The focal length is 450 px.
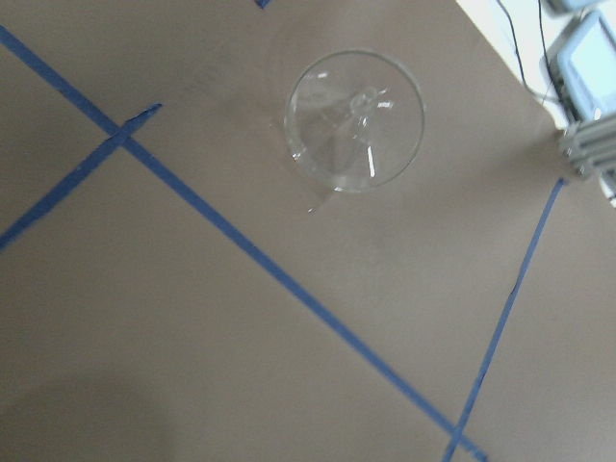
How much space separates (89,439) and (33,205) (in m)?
0.15

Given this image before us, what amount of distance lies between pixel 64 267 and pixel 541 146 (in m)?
0.55

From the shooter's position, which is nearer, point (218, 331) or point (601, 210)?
point (218, 331)

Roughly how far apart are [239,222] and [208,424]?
15.0cm

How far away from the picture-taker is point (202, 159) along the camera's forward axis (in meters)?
0.35

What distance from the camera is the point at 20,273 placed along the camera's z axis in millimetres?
279

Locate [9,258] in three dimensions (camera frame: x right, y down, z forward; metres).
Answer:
(-0.186, 0.015, 0.277)

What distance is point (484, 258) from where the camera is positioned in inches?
19.00

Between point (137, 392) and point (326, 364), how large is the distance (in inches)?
5.83

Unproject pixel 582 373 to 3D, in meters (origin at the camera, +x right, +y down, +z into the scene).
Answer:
(0.328, 0.168, 0.533)

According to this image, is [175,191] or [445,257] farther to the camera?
[445,257]

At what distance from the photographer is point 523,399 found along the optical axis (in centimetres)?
47.5

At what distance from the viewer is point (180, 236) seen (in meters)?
0.33

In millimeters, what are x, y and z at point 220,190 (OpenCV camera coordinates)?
(-69, -34, 351)

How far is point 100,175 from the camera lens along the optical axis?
1.020ft

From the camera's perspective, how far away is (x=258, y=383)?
340mm

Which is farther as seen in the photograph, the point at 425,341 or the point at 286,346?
the point at 425,341

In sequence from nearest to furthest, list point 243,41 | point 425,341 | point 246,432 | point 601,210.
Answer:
point 246,432
point 243,41
point 425,341
point 601,210

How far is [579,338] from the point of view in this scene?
1.774 feet

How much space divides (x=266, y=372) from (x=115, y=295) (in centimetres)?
12.5

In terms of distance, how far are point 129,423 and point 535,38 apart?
85.7 cm

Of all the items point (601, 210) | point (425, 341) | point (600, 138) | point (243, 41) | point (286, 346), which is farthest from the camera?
point (601, 210)

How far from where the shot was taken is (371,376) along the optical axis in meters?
0.39
